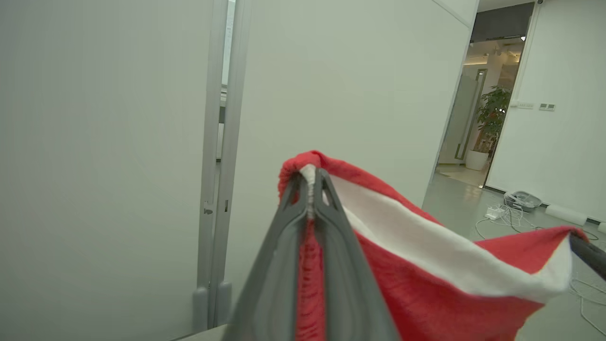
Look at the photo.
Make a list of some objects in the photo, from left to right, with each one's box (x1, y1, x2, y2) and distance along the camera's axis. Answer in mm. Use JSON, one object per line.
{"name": "green potted plant", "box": [466, 86, 511, 170], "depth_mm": 4127}
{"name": "white power strip", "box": [485, 207, 505, 220], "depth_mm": 2310}
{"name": "gray plastic device", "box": [504, 191, 542, 212], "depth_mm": 2543}

